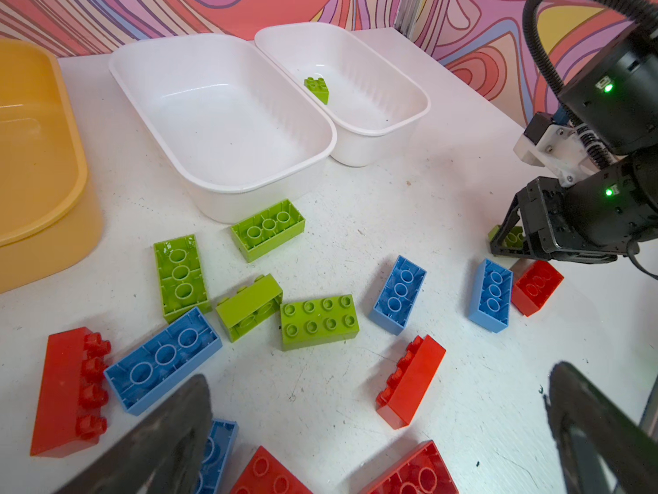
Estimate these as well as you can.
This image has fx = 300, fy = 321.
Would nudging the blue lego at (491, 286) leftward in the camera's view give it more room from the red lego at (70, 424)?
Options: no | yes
no
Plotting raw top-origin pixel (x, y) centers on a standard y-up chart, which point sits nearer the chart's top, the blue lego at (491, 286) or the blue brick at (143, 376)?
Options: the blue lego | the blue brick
the blue brick
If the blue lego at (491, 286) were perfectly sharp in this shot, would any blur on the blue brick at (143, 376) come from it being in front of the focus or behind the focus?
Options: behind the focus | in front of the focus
in front of the focus
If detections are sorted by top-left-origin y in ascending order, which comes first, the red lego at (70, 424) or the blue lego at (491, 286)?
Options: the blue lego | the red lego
the blue lego
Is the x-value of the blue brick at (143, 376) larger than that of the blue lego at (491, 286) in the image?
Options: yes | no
no
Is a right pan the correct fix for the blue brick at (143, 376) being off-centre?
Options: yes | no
no
